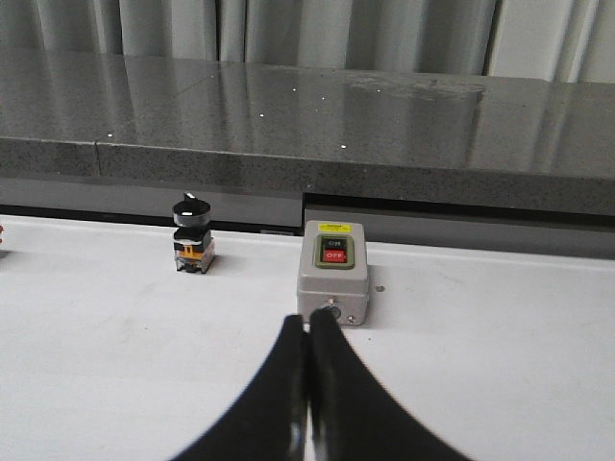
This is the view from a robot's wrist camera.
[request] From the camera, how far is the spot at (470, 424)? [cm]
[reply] About 32cm from the camera.
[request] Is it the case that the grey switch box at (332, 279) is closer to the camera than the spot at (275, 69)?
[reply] yes
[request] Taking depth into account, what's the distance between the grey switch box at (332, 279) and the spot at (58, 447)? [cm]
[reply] Around 21cm, point to point.
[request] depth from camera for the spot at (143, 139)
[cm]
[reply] That's 52cm.
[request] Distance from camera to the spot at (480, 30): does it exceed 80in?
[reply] no
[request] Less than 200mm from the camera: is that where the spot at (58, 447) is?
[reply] no
